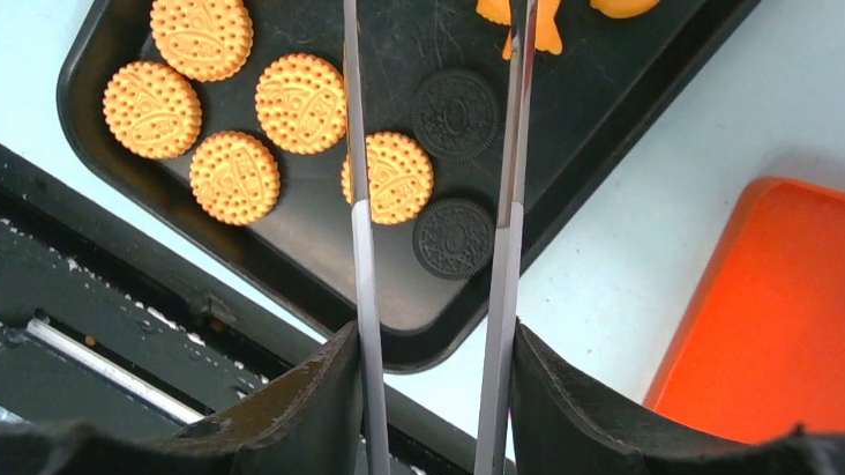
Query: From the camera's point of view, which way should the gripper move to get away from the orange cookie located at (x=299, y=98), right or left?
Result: right
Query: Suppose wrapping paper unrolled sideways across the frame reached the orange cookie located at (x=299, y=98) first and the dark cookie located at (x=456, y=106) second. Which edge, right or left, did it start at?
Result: left
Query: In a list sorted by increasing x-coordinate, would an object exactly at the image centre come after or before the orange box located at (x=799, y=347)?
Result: before
